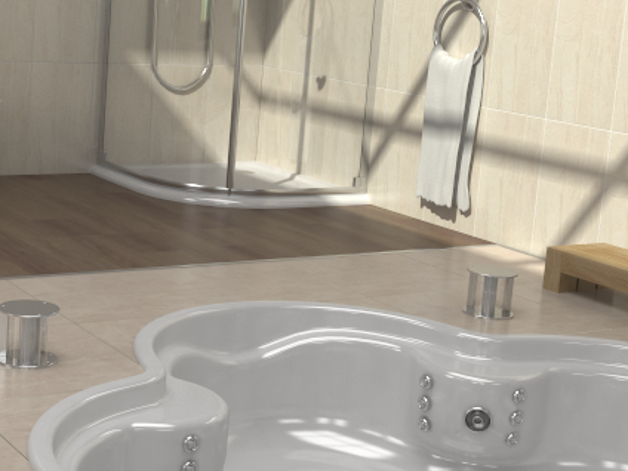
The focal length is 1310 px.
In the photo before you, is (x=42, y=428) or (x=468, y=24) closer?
(x=42, y=428)

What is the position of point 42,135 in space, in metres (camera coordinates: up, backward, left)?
(0.44, -5.72, 1.20)

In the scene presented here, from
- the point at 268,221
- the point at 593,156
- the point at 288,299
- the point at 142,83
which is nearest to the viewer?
the point at 288,299

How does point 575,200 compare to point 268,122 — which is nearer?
point 575,200

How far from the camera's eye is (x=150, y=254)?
4.41 m

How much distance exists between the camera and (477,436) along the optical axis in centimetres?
360

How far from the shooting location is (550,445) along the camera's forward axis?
12.3 ft

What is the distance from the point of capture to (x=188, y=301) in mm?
3855

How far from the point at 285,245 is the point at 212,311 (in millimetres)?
1046

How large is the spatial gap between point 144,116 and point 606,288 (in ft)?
6.78

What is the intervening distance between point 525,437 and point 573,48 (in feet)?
5.41

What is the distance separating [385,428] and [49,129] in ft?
8.35

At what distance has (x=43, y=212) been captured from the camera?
4936 millimetres

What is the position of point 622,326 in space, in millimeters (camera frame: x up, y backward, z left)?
(-266, -4037, -903)

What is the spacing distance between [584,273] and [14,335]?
1961 mm

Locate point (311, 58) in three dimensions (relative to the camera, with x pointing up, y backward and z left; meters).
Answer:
(0.73, -5.41, 0.01)

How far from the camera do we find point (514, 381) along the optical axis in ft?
11.8

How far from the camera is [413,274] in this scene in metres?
4.46

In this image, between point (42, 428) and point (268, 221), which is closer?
point (42, 428)

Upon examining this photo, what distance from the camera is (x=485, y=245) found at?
5.04 m

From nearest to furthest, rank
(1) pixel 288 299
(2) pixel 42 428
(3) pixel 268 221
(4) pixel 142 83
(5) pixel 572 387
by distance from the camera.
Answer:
(2) pixel 42 428, (5) pixel 572 387, (1) pixel 288 299, (3) pixel 268 221, (4) pixel 142 83

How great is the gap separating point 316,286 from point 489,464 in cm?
81

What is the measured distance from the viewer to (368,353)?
3.83m
